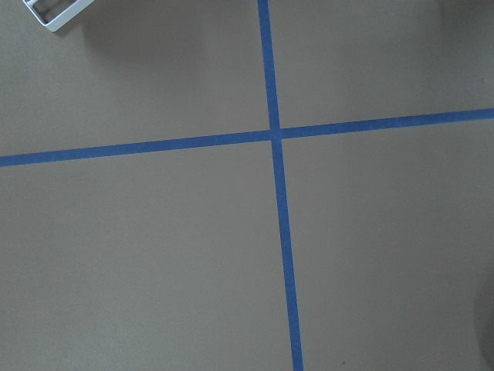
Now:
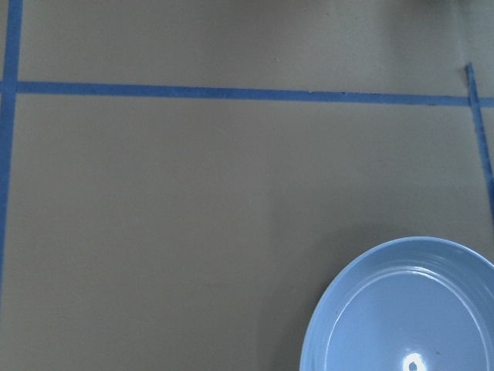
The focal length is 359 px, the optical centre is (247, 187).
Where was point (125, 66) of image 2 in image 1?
[358, 104]
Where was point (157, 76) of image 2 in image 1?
[384, 110]
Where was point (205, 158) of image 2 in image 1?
[427, 176]
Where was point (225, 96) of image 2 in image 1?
[440, 120]
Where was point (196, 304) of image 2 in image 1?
[426, 288]
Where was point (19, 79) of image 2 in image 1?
[281, 127]
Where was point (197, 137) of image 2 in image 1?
[419, 159]
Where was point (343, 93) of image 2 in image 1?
out of view
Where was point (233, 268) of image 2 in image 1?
[452, 261]
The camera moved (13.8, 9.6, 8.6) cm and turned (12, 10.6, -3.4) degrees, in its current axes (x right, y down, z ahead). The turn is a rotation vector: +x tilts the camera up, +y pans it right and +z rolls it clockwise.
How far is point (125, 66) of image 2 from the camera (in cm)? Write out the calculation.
Match in image 1: (358, 104)
Lens distortion: small
With the camera's turn undone = (358, 104) rotated by (-12, -10.6, 3.4) degrees = (289, 187)
Shift in x = 289 - 125 = 164 px
Pixels from centre = 289 - 247 = 42 px
Depth = (focal length * move right - pixels from centre * move ahead) / shift = (359 * 13.8 - 42 * 8.6) / 164 = (4954.2 - 361.2) / 164 = 4593 / 164 = 28.0 cm
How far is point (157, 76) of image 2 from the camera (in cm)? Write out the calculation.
Match in image 1: (384, 110)
Lens distortion: small
With the camera's turn undone = (384, 110) rotated by (-12, -10.6, 3.4) degrees = (312, 194)
Shift in x = 312 - 157 = 155 px
Pixels from centre = 312 - 247 = 65 px
Depth = (focal length * move right - pixels from centre * move ahead) / shift = (359 * 13.8 - 65 * 8.6) / 155 = (4954.2 - 559) / 155 = 4395.2 / 155 = 28.4 cm
